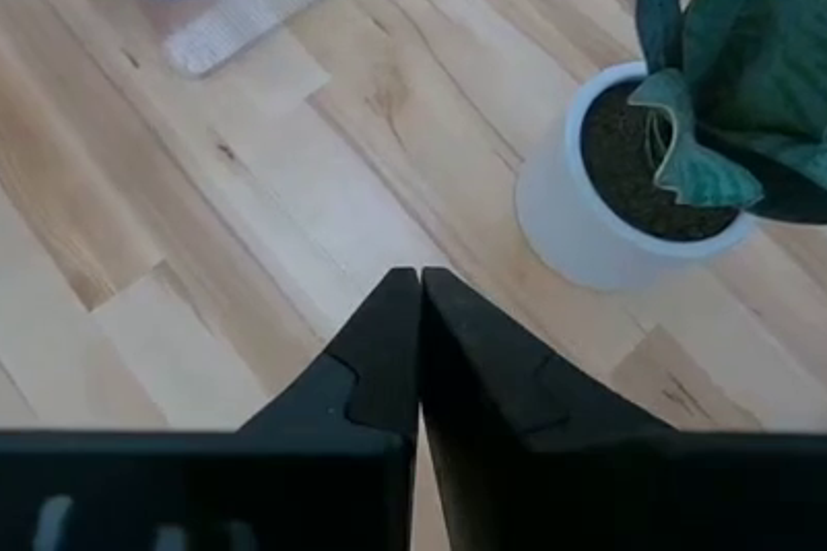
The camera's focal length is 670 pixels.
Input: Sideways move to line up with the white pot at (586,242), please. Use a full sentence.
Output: Taken left-right from the claw, the white pot is located 9.4 cm right.
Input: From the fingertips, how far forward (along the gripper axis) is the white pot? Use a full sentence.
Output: In the pointing direction, the distance still to close between the jaws and the white pot is 18.4 cm.
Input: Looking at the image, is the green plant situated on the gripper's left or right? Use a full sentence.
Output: With the gripper as reference, the green plant sits to the right.
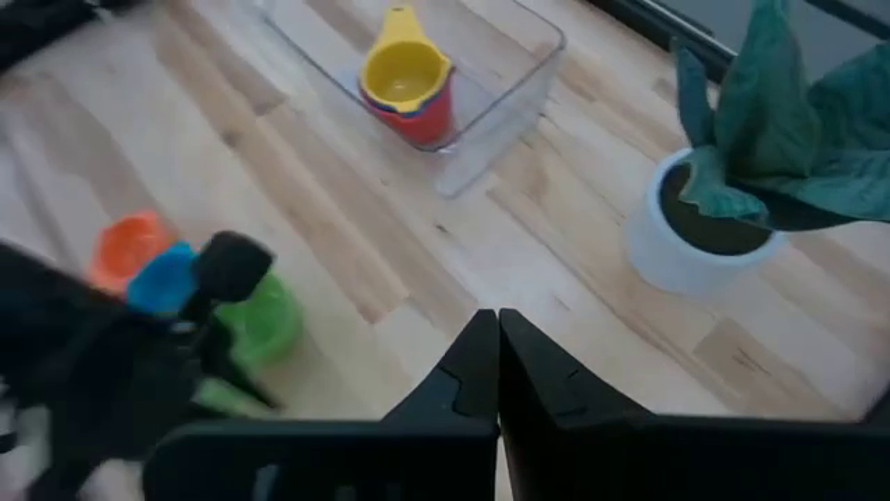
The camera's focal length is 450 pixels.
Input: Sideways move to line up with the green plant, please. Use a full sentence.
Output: Taken left-right from the claw, the green plant is located 15.9 cm right.
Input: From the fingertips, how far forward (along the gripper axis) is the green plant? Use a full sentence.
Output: In the pointing direction, the distance still to close between the jaws and the green plant is 13.2 cm.
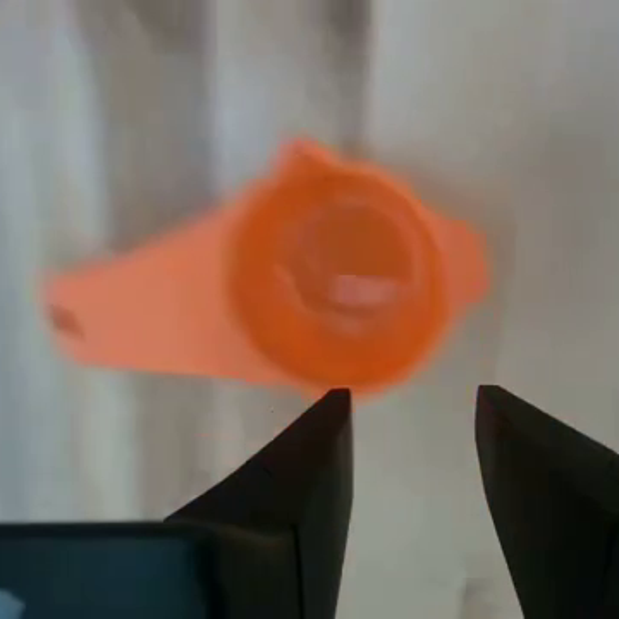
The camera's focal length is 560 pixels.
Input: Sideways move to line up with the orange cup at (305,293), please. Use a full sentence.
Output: Taken left-right from the claw, the orange cup is located 2.6 cm left.
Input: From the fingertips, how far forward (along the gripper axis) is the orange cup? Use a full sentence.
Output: In the pointing direction, the distance still to close between the jaws and the orange cup is 5.8 cm.
